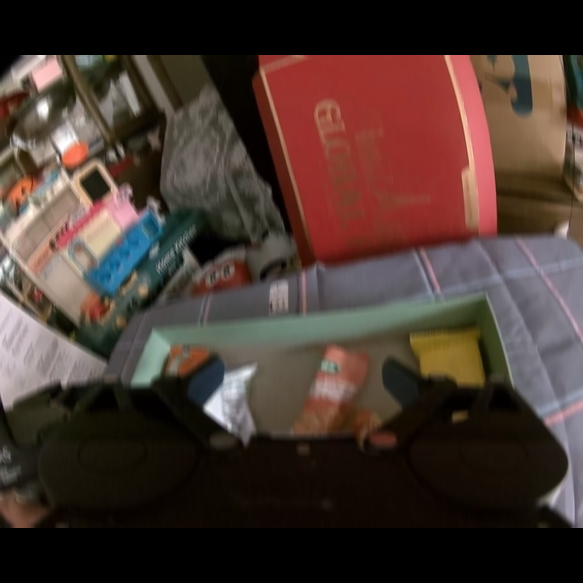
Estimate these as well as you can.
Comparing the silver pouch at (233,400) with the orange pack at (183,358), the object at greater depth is the orange pack.
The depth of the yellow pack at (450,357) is 20.8 cm.
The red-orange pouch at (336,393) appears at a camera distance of 22.9 cm.
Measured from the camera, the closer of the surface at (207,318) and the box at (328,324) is the box at (328,324).
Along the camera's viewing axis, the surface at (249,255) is 75.2 cm out.
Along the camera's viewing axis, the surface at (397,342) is 25.5 cm out.
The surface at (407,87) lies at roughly 26.3 cm from the camera.
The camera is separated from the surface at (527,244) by 27.6 cm.
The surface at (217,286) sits 66.1 cm from the camera.
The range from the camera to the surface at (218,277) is 67.5 cm.
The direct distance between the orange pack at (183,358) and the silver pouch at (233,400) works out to 10.9 cm.
